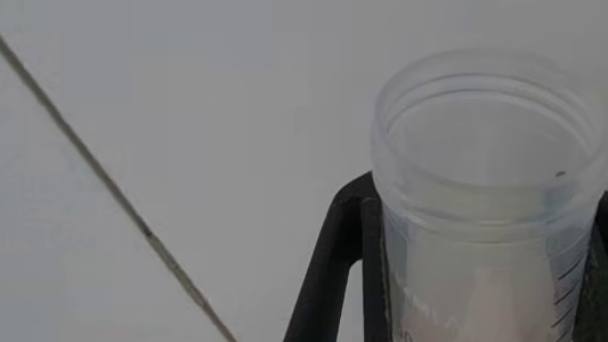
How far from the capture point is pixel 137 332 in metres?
0.380

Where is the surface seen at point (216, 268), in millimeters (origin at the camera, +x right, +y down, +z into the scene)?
(-42, 49, 373)

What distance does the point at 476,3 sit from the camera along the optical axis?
34.1 centimetres

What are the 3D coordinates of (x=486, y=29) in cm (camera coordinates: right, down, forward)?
(8.8, -6.8, 34.8)

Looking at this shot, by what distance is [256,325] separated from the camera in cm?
39.4

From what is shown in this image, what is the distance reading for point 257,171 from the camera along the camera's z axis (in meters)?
0.354

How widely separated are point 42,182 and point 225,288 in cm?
10.1

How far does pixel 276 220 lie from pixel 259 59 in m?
0.083

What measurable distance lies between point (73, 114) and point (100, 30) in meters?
0.038

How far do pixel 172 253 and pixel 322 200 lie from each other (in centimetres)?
7.6

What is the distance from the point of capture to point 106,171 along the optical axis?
337 millimetres

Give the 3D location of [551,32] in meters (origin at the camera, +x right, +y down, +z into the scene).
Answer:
(0.123, -0.069, 0.355)

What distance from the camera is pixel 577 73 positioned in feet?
1.210

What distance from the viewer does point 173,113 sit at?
331 mm

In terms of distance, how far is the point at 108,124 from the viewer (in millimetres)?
326

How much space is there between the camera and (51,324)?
368mm
